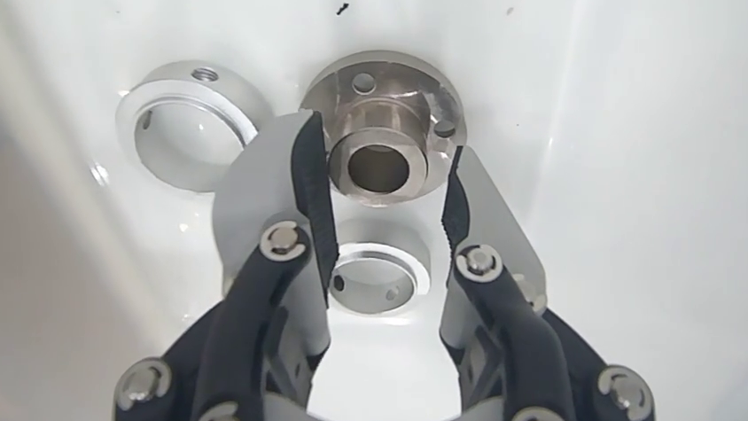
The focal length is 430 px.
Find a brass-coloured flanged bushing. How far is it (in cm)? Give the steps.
Location: (384, 128)
Edge pixels: (359, 53), (419, 197)
Apparent size = √((419 − 359)² + (197 − 53)²) = 156 px
Physical size ≈ 4.7 cm
Depth = focal length × physical size ÷ apparent size = 430 × 4.7 ÷ 156 = 13.0 cm
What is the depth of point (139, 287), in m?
0.205
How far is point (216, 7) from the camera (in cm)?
12.5
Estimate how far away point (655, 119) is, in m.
0.141
